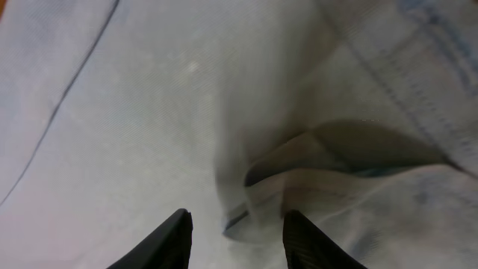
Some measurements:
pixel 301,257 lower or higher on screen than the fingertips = lower
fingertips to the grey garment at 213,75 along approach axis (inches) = 1.3
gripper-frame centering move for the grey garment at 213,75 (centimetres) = left: 1.0, up: 5.1
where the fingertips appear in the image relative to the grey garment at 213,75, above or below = below
